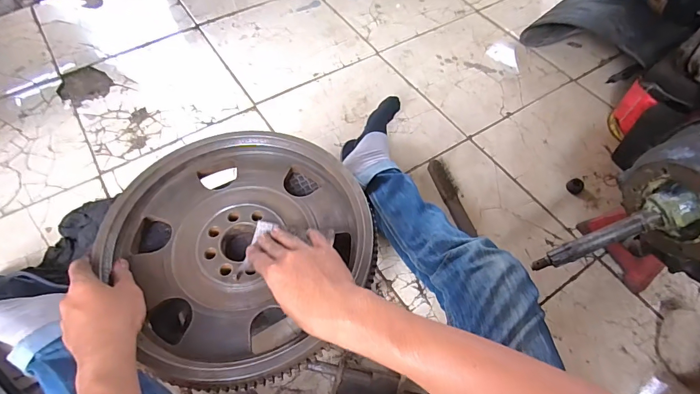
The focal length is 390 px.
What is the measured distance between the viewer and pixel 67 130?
3.304 feet

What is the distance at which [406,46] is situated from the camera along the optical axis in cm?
117.8

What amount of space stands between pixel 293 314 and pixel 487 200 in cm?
64.1

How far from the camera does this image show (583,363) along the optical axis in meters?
0.683

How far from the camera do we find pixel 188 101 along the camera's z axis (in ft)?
3.477

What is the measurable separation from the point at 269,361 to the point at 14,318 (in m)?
0.544

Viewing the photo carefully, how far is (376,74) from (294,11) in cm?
37.8

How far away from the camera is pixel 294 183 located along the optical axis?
0.551 meters

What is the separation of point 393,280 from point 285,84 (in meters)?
0.629

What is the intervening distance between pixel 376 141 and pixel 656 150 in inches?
19.41

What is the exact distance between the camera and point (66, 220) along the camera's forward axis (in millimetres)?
850

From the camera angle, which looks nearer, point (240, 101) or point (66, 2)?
point (240, 101)

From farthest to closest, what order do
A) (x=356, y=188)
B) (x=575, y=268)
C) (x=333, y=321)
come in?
(x=575, y=268), (x=356, y=188), (x=333, y=321)

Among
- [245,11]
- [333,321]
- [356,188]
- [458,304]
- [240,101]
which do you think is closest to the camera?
[333,321]

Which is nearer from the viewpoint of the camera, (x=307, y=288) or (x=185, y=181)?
(x=307, y=288)

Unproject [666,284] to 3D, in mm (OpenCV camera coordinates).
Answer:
(654, 181, 768)

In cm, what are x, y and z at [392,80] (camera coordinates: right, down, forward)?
(12.1, -32.4, 108.8)

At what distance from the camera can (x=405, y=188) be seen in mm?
756

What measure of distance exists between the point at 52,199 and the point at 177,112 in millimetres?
349

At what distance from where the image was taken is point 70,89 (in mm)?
1091

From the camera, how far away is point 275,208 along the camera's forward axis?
500mm

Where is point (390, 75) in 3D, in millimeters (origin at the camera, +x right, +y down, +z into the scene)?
(117, -341, 1100)

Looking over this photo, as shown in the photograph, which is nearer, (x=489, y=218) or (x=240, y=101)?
(x=489, y=218)
